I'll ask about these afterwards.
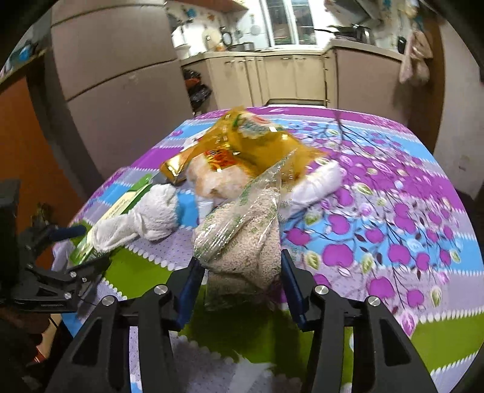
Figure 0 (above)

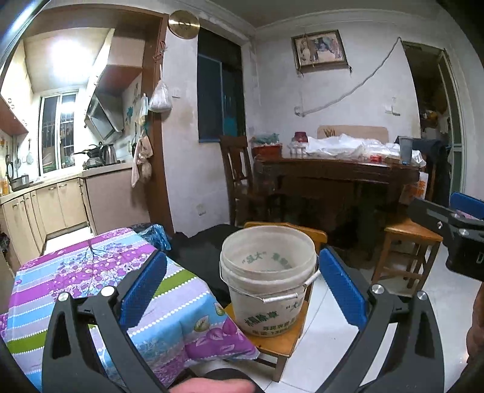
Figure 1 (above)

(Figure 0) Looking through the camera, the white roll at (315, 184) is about 0.16 m away.
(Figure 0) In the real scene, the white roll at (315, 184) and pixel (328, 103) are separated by 2.13 m, point to point.
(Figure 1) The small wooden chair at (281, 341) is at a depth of 0.41 m.
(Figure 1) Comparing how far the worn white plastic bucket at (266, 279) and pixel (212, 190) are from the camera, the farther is pixel (212, 190).
